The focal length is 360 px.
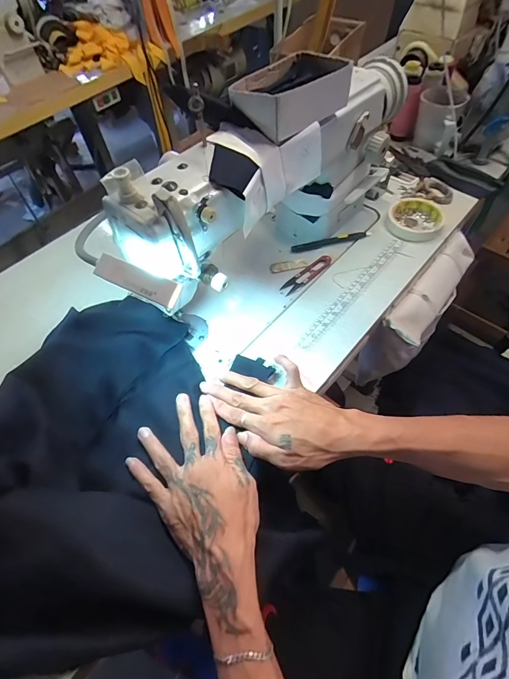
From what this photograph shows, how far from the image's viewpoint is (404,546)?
1.764 ft

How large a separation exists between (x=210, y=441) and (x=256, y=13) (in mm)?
1650

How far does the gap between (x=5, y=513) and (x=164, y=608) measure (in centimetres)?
17.6

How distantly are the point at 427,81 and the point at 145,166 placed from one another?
1.911 metres

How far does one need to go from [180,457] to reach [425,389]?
510mm

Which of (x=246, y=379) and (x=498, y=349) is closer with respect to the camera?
(x=246, y=379)

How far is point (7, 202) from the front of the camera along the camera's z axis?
2.217 metres

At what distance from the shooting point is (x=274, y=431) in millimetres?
397

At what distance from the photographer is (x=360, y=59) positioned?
1004 mm

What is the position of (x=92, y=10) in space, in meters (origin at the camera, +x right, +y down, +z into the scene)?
(-0.537, -1.086, 1.193)

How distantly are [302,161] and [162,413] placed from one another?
352mm

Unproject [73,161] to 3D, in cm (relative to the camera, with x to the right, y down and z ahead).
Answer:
(-109.7, -107.8, 218.9)

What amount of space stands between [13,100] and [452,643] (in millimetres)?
1460

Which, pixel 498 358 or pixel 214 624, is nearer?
pixel 214 624

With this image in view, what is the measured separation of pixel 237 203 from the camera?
1.280ft

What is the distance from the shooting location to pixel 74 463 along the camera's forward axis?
0.415 m

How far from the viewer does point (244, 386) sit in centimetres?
44.6

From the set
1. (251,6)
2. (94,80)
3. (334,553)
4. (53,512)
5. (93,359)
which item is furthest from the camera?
(251,6)

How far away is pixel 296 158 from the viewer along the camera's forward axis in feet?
1.398

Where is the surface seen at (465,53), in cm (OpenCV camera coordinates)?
(51.1, -69.3, 87.4)

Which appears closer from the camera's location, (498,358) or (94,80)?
(498,358)

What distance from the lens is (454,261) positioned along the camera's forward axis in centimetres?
62.1

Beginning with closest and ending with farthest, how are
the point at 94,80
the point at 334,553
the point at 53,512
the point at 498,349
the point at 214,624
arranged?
the point at 214,624, the point at 53,512, the point at 334,553, the point at 498,349, the point at 94,80
